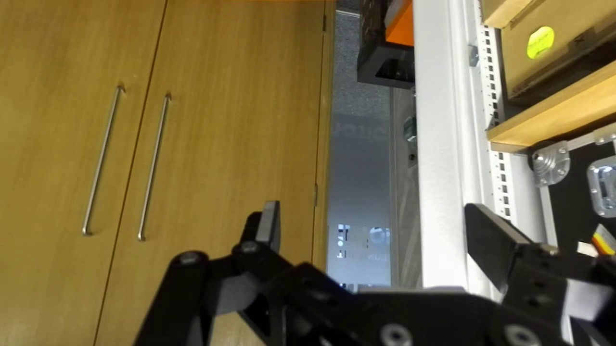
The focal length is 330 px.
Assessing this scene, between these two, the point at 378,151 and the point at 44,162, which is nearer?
the point at 44,162

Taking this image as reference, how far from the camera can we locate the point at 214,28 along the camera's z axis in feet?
5.659

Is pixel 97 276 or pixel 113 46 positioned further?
pixel 113 46

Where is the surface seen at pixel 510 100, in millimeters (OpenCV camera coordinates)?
(492, -171, 782)

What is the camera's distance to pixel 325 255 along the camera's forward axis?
148.9 cm

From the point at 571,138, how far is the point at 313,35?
4.758ft

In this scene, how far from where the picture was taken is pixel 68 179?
1378 mm

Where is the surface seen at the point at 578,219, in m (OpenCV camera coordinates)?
(0.514, 0.088, 0.615)

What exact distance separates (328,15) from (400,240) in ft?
4.318

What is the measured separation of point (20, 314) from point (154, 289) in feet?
1.528

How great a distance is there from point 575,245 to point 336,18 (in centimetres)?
175.8

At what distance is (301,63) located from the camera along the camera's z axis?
69.65 inches

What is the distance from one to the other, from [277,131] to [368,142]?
499 mm

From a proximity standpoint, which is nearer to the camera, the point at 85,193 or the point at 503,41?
the point at 503,41

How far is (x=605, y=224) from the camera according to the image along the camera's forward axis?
0.569 metres

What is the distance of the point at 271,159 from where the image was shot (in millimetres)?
1572

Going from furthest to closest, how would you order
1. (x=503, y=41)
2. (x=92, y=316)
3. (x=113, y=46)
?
1. (x=113, y=46)
2. (x=92, y=316)
3. (x=503, y=41)

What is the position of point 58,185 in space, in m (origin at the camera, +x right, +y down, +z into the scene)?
(-1.011, 0.055, 1.365)

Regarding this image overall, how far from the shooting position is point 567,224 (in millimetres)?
637

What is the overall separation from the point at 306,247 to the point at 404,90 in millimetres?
954

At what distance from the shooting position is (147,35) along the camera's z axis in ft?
5.361

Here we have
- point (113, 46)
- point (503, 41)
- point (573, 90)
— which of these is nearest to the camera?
point (573, 90)

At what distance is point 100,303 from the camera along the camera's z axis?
4.170 feet
